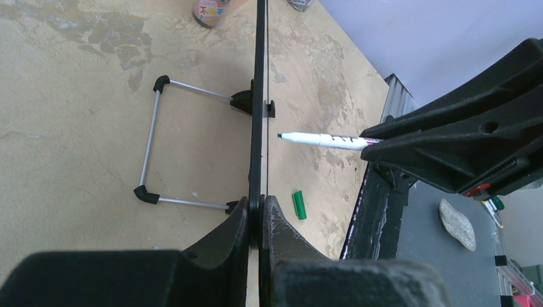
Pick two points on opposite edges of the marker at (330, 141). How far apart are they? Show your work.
Actual size ≈ 7.1 cm
Edges: (278, 136), (371, 145)
Size in pixels = sqrt((371 - 278)^2 + (145 - 136)^2) = 93 px
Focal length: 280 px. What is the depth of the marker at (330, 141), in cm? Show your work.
Distance = focal length * actual size / size in pixels = 280 * 7.1 / 93 = 21.4 cm
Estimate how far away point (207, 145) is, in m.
0.349
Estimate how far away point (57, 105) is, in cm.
26.4
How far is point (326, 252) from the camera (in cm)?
40.5
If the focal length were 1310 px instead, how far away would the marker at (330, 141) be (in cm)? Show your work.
Distance = focal length * actual size / size in pixels = 1310 * 7.1 / 93 = 100.0 cm
